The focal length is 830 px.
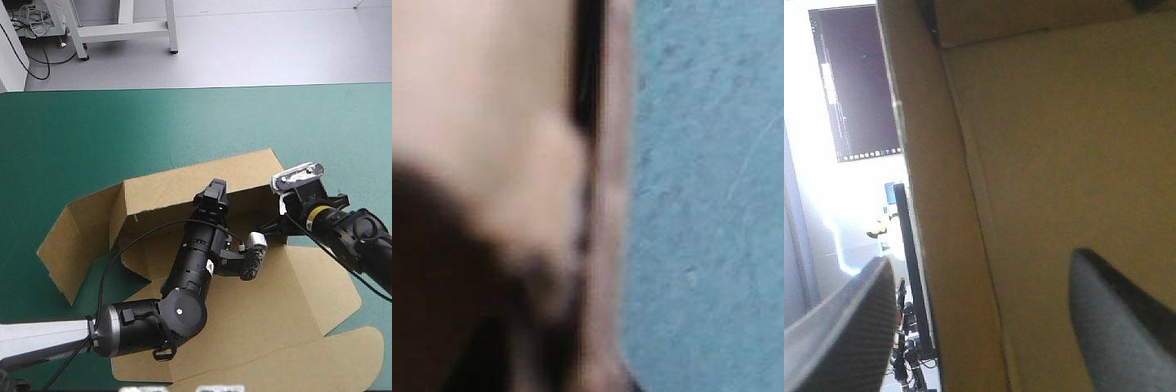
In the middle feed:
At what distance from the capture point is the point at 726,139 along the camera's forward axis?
261 millimetres

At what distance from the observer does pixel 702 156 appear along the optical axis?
0.258 meters

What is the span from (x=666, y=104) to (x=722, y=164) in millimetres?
26

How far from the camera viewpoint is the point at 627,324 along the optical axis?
0.773ft

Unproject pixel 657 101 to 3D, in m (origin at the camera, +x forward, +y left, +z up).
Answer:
(0.265, -0.022, 0.030)

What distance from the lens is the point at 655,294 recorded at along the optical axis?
0.787 ft

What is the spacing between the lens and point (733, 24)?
0.913ft

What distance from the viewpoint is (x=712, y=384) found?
0.232m

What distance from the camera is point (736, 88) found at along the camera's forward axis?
0.882 ft

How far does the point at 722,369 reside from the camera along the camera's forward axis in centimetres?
23.3

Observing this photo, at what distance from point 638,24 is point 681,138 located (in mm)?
44

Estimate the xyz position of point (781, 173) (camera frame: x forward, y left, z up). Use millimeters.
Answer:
(258, -59, 7)

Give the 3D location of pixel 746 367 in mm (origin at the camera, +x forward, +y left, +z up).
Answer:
(234, -43, -47)

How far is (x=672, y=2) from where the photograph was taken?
0.918 feet
